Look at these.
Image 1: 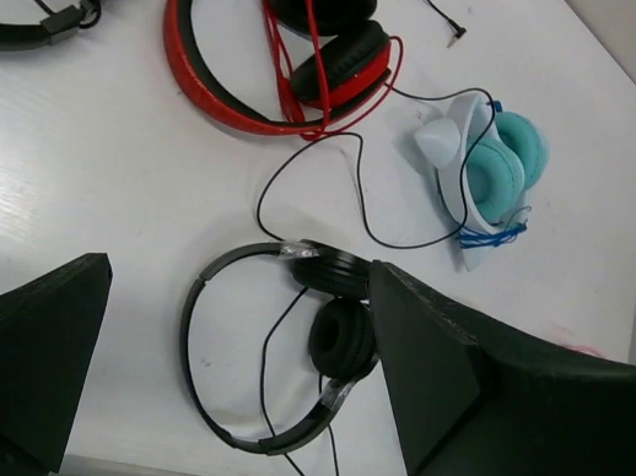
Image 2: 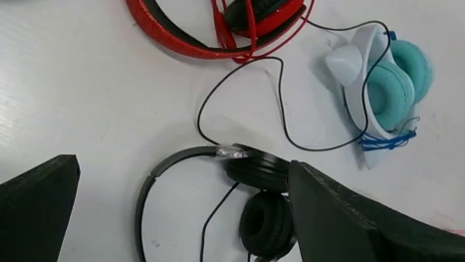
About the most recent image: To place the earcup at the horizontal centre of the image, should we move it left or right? left
